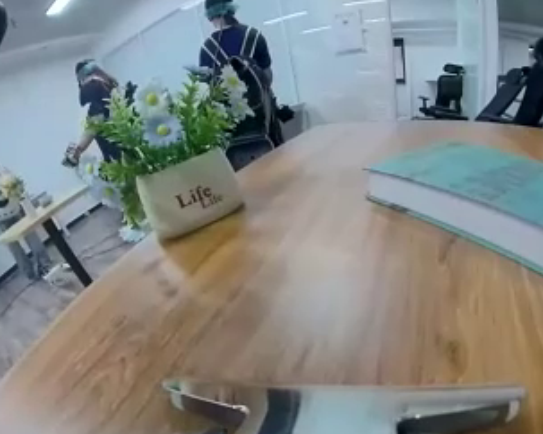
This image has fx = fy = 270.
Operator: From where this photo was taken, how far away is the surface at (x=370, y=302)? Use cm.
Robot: 15.4
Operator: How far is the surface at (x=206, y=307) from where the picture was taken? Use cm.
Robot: 18.8
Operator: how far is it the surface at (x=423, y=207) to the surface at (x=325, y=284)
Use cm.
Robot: 12.6
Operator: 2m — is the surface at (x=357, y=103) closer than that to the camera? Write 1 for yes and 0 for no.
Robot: 0
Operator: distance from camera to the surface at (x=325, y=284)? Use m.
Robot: 0.180
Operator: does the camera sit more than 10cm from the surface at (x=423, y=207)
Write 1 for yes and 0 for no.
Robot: 1
